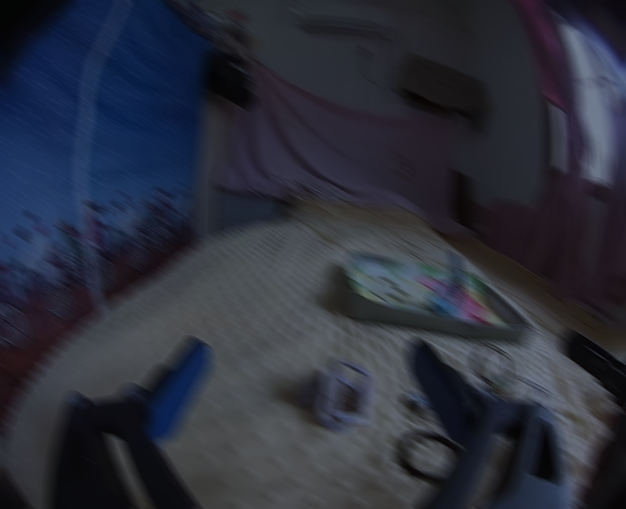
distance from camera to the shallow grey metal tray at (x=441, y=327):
0.30 m
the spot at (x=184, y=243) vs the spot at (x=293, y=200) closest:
The spot at (x=184, y=243)
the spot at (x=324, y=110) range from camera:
1.51 m
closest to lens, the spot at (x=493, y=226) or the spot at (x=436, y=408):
The spot at (x=436, y=408)
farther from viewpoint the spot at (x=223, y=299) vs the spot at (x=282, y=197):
The spot at (x=282, y=197)
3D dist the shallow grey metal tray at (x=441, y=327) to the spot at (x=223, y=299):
0.31 m
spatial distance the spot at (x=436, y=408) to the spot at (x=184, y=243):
1.20 m
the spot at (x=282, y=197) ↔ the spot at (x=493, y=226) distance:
1.47 m
